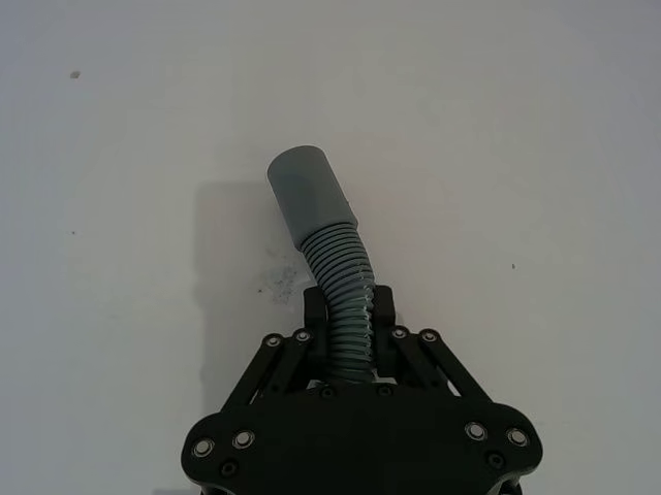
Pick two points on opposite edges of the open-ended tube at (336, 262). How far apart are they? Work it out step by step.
True size: about 2.4 cm
Edges: (311, 270), (367, 253)
Size in the image = sqrt((367 - 311)^2 + (270 - 253)^2) = 59 px
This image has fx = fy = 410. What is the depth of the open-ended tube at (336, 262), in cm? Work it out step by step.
Depth = focal length * true size / size in the image = 410 * 2.4 / 59 = 16.7 cm
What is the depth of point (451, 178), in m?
0.203
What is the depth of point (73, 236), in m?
0.181
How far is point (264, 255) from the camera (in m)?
0.183
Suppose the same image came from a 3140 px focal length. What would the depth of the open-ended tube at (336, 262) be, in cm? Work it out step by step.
Depth = focal length * true size / size in the image = 3140 * 2.4 / 59 = 127.7 cm
